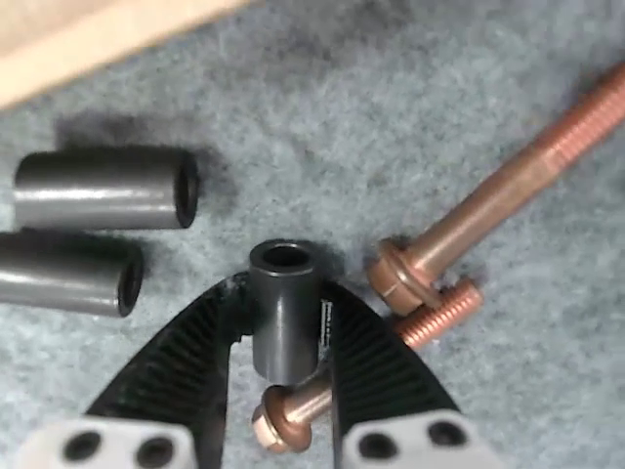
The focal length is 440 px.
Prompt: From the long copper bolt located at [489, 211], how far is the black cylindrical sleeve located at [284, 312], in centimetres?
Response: 4.9 centimetres.

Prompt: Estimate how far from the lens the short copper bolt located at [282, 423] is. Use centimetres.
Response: 12.1 centimetres.

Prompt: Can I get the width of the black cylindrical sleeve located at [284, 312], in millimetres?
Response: 15 millimetres.

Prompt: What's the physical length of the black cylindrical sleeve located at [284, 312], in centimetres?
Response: 3.5 centimetres.

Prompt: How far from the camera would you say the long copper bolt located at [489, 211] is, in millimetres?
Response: 92 millimetres.

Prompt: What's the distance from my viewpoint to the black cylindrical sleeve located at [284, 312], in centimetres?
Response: 9.9 centimetres.

